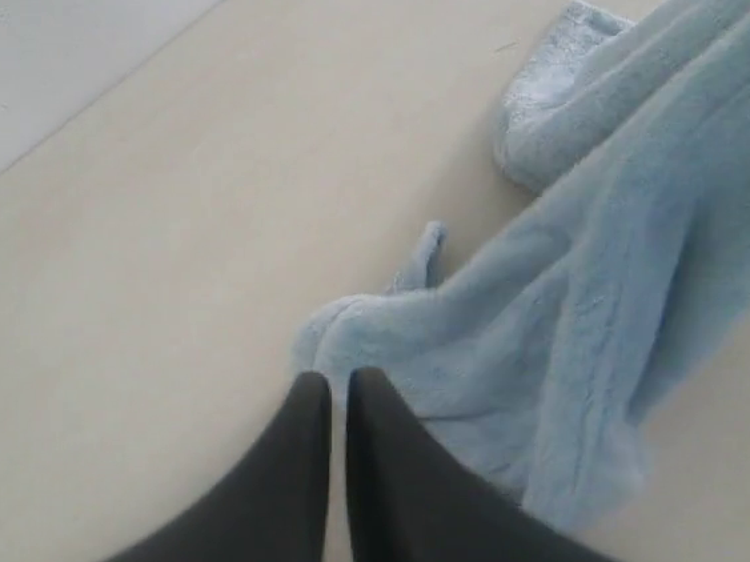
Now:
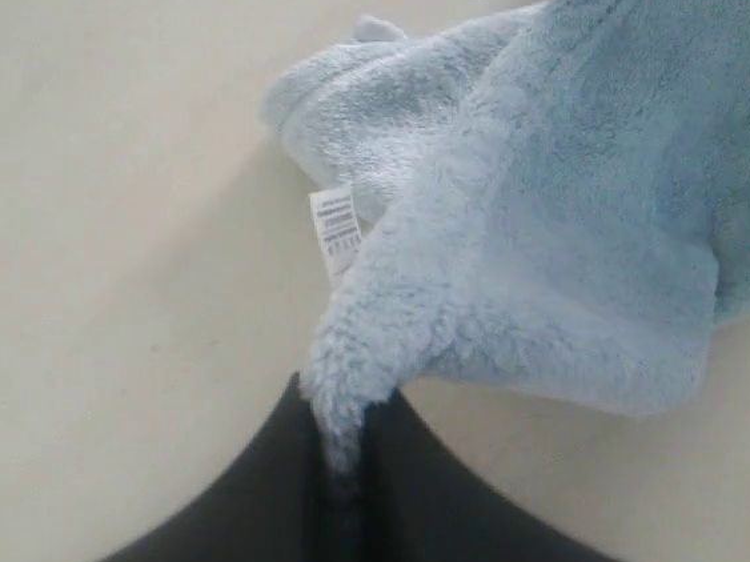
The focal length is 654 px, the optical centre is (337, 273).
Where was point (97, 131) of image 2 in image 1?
[241, 288]
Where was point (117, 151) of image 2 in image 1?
[256, 305]
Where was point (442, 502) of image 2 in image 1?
on the gripper
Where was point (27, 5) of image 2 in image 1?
[184, 180]
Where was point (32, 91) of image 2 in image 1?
[190, 251]
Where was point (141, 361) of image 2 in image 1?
hidden
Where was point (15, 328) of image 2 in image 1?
[182, 439]
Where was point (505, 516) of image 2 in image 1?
on the gripper
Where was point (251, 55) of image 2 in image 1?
[356, 237]
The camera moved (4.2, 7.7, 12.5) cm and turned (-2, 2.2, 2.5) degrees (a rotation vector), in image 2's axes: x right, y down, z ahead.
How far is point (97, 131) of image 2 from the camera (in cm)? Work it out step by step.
Same point in image 1: (241, 288)
Lens distortion: small
Corrected for the turn = (241, 288) rotated by (2, -2.2, -2.5) degrees = (215, 270)
Disparity in y = 270 - 131 = 139 px
Pixels from centre = 270 - 273 = -3 px
Depth = (focal length · move down - pixels from centre · move ahead) / disparity = (654 · 7.7 - (-3) · 12.5) / 139 = (5035.8 - (-37.5)) / 139 = 5073.3 / 139 = 36.5 cm
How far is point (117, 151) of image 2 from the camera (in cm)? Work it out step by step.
Same point in image 1: (256, 305)
Lens distortion: small
Corrected for the turn = (256, 305) rotated by (2, -2.2, -2.5) degrees = (231, 286)
Disparity in y = 286 - 151 = 135 px
Pixels from centre = 286 - 273 = 13 px
Depth = (focal length · move down - pixels from centre · move ahead) / disparity = (654 · 7.7 - 13 · 12.5) / 135 = (5035.8 - 162.5) / 135 = 4873.3 / 135 = 36.1 cm
